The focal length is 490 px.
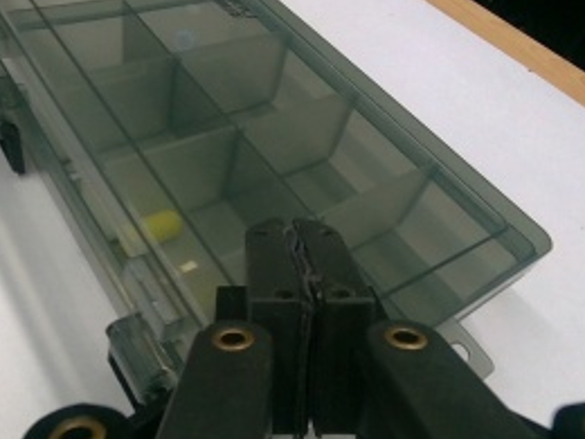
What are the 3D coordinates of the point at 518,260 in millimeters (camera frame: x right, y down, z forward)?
(75, 14, 170)

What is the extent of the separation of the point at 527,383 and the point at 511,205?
0.069 m

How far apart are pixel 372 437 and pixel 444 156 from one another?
0.145m

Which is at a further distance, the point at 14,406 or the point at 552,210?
the point at 552,210

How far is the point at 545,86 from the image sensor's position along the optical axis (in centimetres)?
35.0

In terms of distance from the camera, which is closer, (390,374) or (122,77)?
(390,374)

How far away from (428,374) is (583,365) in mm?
176

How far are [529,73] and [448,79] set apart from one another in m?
0.071

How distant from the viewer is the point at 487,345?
200 millimetres

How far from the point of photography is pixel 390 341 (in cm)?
7.2

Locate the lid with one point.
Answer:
(221, 127)

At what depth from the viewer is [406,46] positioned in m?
0.344

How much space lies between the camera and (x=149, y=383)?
10.9cm

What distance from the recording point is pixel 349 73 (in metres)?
0.220

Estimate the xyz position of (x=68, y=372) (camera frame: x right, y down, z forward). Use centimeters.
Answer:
(-7.2, 4.9, 15.0)

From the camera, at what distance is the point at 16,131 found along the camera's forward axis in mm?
175

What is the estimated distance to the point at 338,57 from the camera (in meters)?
0.227

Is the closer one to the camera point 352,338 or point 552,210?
point 352,338
